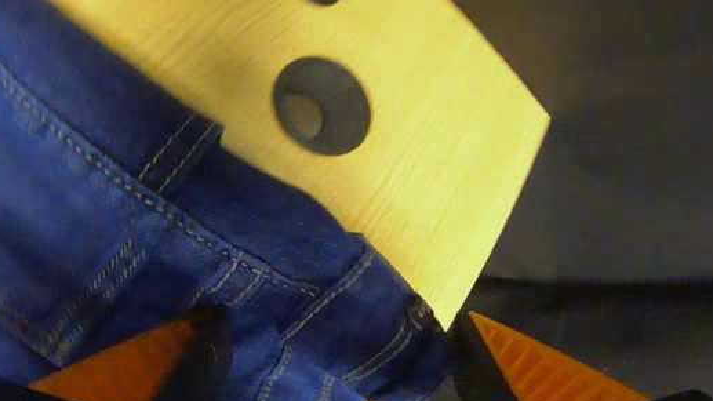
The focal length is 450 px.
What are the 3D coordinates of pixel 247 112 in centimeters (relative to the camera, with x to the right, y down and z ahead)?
(-5.5, -5.0, 21.2)

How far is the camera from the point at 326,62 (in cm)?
23.2

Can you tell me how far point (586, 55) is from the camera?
223 mm

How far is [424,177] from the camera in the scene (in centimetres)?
25.4

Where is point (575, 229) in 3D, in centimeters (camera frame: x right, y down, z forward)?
(20.6, 3.7, 38.0)

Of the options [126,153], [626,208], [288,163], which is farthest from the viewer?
[626,208]

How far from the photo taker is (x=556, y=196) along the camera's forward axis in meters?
0.357

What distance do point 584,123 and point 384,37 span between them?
0.154 m

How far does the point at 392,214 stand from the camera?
0.244 metres

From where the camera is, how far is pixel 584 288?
0.442 meters

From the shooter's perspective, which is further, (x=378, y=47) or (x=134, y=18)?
(x=378, y=47)

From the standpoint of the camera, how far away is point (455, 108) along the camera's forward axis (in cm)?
26.3

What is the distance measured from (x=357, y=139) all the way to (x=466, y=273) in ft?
0.372

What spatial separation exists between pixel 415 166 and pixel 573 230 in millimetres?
223

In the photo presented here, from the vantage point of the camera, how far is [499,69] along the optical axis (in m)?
0.278

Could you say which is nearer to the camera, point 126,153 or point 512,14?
point 126,153

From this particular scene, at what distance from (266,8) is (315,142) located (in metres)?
0.090
